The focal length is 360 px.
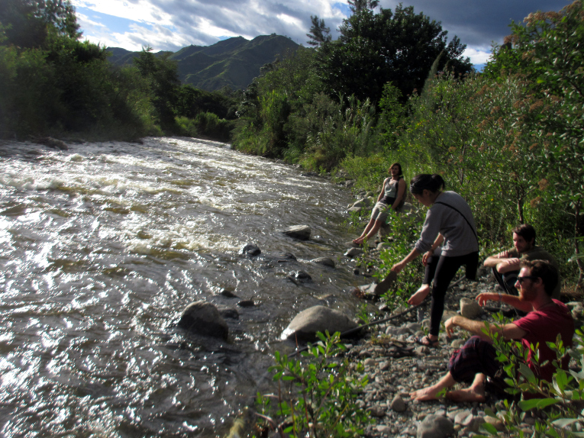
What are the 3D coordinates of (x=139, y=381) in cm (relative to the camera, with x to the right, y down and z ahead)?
(-131, 140, 307)

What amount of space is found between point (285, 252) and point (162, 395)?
12.3 ft

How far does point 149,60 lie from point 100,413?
154ft

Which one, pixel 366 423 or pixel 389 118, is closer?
pixel 366 423

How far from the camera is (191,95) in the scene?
196 feet

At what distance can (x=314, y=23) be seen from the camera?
3759 centimetres

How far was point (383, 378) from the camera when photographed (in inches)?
124

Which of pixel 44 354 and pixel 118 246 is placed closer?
pixel 44 354

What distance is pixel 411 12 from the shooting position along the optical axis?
24.3m

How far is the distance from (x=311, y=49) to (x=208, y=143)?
44.3 ft

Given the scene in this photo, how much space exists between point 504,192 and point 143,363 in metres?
5.02

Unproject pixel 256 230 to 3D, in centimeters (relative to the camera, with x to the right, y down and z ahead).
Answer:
(-76, 25, 761)

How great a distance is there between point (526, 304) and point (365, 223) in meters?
6.19

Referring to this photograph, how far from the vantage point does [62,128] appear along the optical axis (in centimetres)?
1725

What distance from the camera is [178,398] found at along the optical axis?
2942 millimetres

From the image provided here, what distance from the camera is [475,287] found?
188 inches

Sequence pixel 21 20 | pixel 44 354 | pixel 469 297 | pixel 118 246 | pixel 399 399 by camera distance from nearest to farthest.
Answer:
1. pixel 399 399
2. pixel 44 354
3. pixel 469 297
4. pixel 118 246
5. pixel 21 20

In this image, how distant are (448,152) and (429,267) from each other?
438cm

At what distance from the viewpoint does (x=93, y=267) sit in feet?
16.6

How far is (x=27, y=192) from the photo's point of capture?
7964 millimetres

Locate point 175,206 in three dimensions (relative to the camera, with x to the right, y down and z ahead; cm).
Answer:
(-276, -30, 850)

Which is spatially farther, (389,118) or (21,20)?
(21,20)

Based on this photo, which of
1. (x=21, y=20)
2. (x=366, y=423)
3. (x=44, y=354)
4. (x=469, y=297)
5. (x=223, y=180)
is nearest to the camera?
(x=366, y=423)
